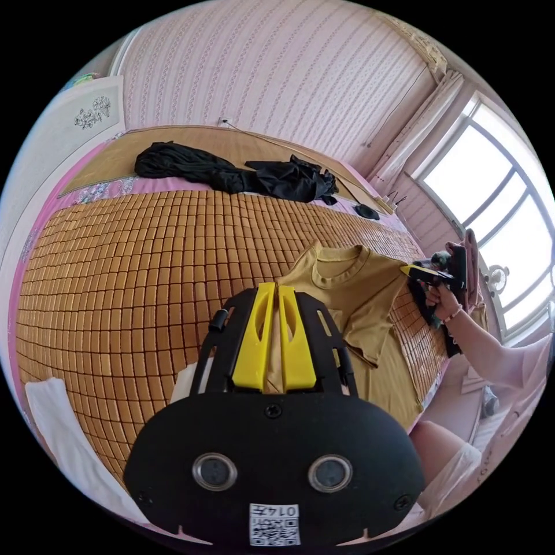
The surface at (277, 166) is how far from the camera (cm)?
Around 68.0 centimetres.
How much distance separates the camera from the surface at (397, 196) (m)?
Approximately 1.665 metres.
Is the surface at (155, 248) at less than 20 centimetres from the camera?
no
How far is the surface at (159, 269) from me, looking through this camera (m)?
Maybe 0.317 metres.
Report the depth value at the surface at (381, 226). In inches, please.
36.2 inches, roughly.
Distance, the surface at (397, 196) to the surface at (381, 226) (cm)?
Around 140.1 centimetres, point to point.
